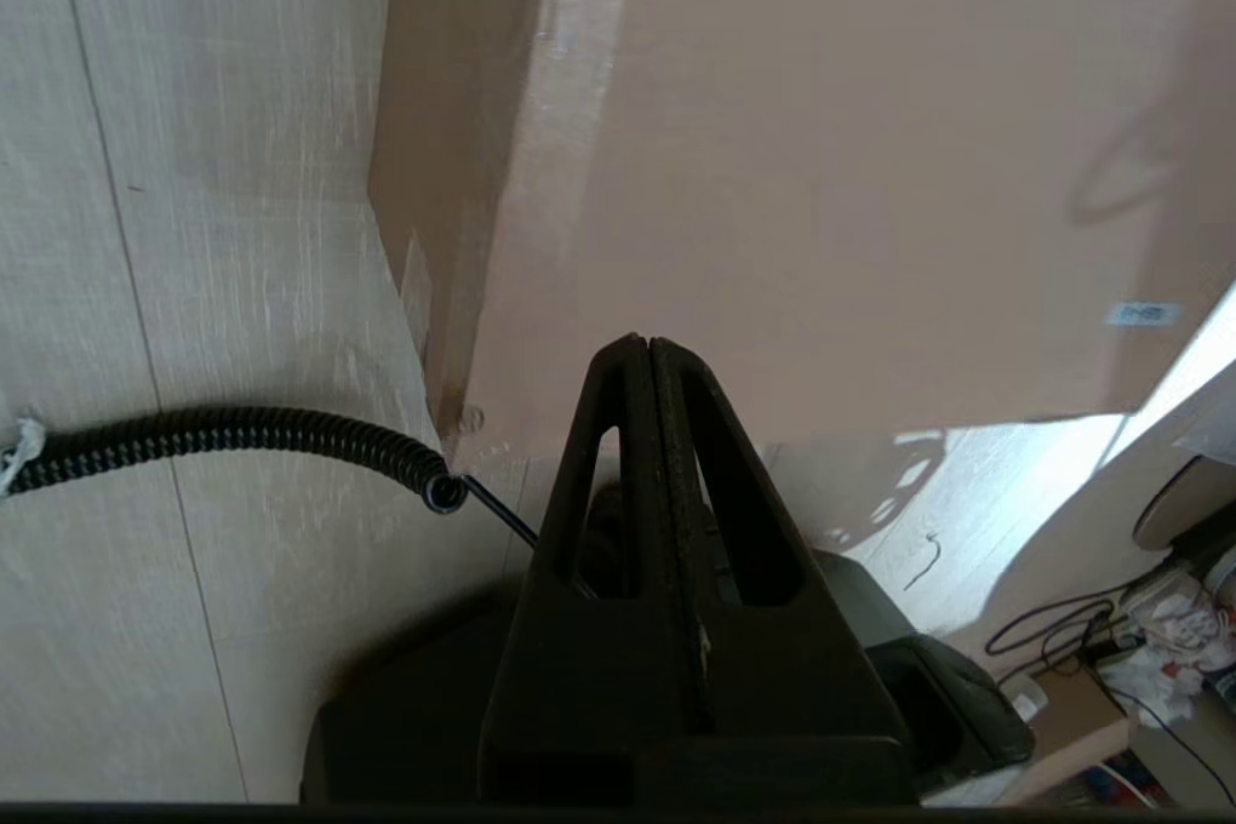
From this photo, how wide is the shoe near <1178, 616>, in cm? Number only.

10.0

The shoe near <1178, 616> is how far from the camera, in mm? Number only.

1084

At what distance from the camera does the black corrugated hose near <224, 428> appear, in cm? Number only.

38.3

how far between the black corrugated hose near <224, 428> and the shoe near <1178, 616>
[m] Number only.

1.264

